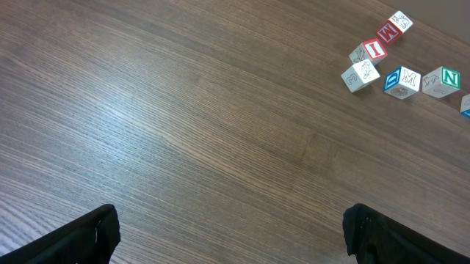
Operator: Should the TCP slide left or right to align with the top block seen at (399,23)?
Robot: right
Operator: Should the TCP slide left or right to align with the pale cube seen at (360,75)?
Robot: right
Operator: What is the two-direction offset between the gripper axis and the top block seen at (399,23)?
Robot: 9.5 in to the right, 2.5 in up
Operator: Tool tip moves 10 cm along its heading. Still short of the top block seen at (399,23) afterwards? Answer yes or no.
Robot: yes
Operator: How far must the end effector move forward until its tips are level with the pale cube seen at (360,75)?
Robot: 9.6 in
